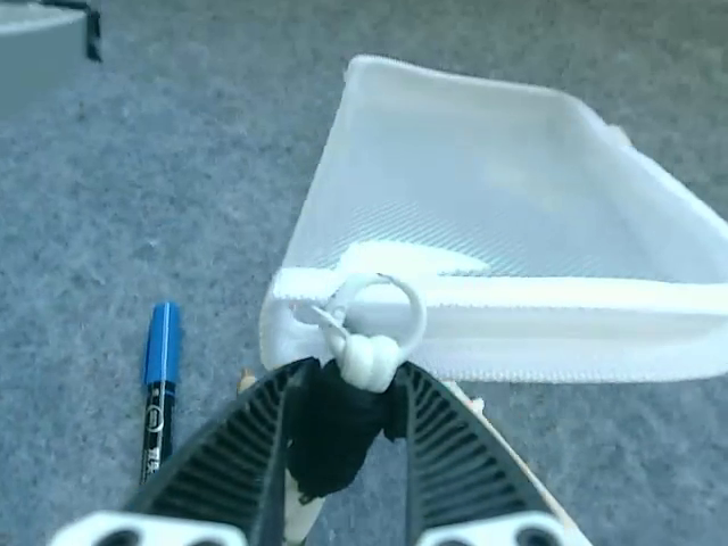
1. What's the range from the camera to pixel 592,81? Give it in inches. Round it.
12 inches
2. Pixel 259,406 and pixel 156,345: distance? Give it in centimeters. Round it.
13 centimeters
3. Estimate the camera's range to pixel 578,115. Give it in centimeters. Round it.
28 centimeters
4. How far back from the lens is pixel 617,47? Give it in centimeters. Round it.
33 centimeters
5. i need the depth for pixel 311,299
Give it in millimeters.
130 millimeters
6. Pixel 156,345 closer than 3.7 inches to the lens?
no
